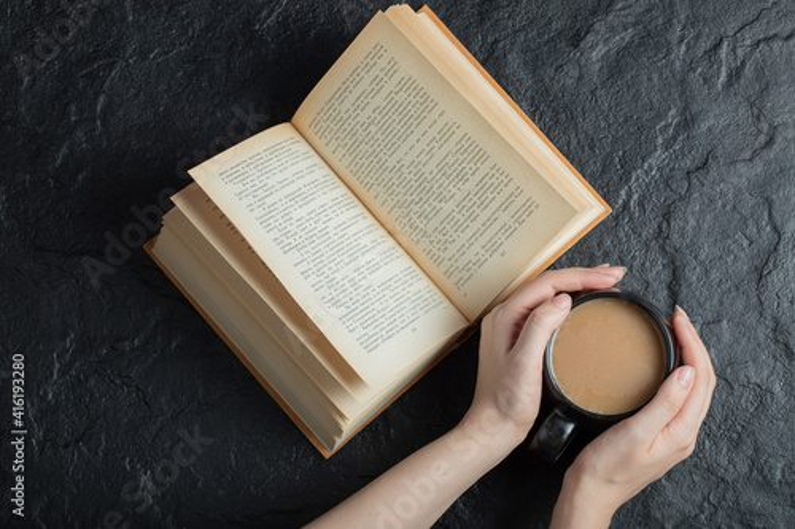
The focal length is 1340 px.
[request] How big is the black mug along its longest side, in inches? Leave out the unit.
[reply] 4.9
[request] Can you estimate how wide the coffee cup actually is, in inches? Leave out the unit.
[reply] 3.0
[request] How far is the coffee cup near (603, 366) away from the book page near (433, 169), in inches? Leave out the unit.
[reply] 7.0
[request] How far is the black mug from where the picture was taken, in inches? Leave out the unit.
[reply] 34.4
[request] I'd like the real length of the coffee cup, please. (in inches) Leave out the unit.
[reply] 4.9
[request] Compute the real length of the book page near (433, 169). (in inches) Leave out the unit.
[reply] 7.6
